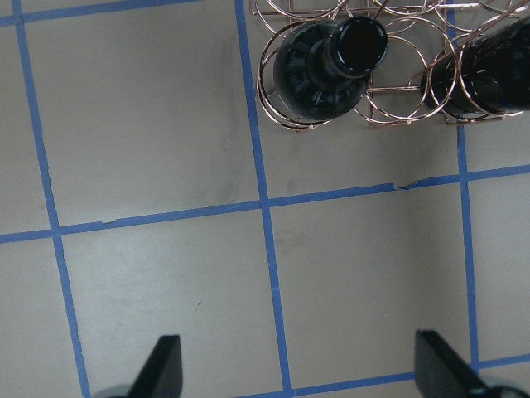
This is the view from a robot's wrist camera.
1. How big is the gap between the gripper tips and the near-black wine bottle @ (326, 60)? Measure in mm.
145 millimetres
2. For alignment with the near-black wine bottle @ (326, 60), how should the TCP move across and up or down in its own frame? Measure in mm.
right: 20 millimetres and up: 130 millimetres
